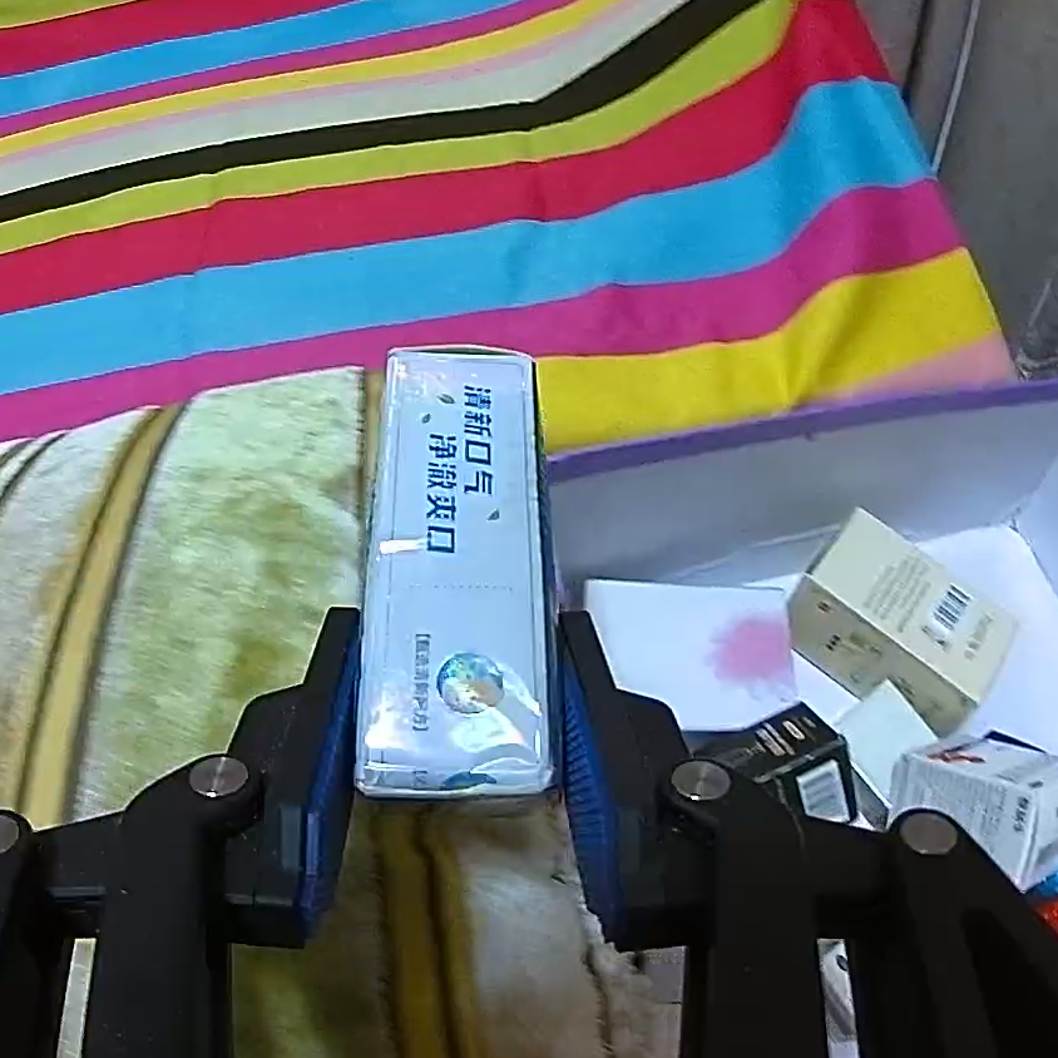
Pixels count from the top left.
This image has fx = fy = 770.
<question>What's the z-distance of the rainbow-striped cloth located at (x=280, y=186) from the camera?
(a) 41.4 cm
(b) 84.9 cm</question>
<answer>(a) 41.4 cm</answer>
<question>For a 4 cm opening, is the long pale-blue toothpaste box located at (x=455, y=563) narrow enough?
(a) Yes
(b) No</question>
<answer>(a) Yes</answer>
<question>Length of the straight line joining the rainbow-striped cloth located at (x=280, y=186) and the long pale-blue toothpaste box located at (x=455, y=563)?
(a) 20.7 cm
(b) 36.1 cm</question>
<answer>(b) 36.1 cm</answer>
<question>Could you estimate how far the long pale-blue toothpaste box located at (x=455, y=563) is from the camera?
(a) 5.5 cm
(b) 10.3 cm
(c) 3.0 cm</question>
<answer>(b) 10.3 cm</answer>
